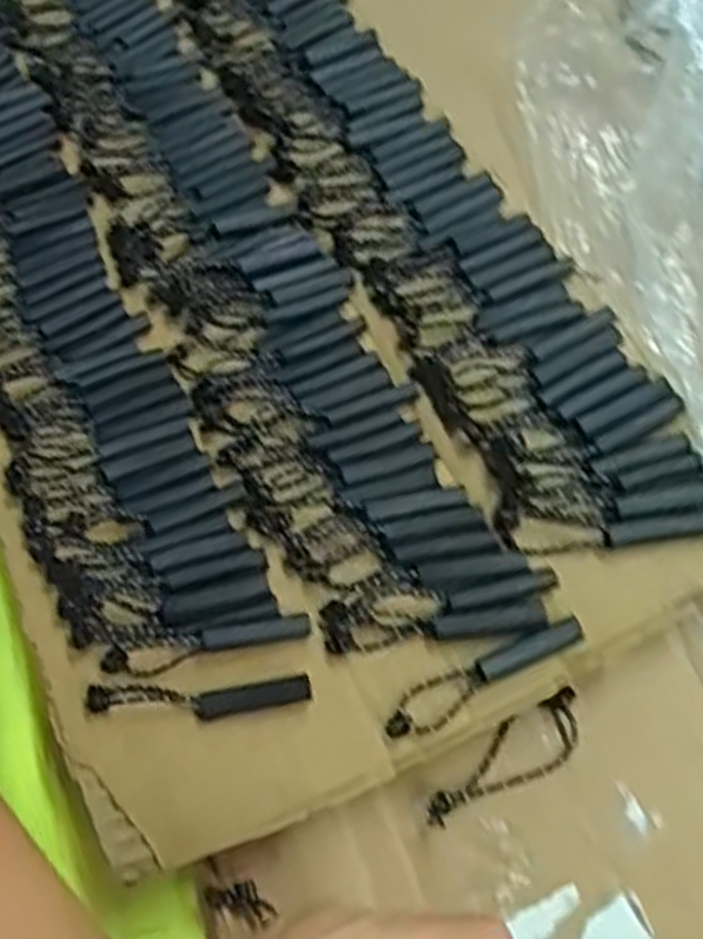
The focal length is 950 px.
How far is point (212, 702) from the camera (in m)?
0.31
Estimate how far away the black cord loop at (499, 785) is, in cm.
31.5
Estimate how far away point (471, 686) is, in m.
0.31
